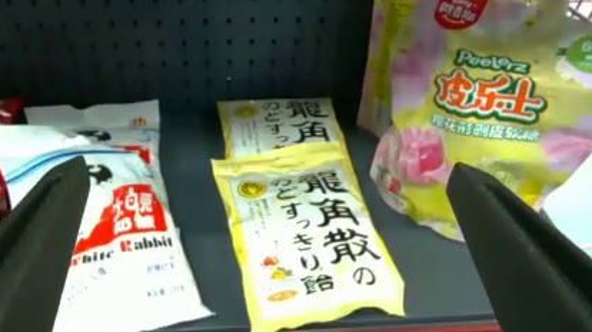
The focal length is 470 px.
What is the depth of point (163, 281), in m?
0.328
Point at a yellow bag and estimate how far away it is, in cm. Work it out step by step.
Location: (316, 223)
Opposite edges: (236, 253), (370, 222)
Size in the image = √((370 - 236)² + (253 - 222)²) = 138 px
Physical size ≈ 11.0 cm
Distance from the camera = focal length · physical size / size in the image = 470 · 11.0 / 138 = 37.5 cm
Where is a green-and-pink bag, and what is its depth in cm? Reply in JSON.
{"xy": [482, 75], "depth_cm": 32.6}
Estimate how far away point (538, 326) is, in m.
0.091
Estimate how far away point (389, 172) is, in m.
0.408
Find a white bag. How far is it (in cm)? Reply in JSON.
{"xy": [116, 241], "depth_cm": 33.1}
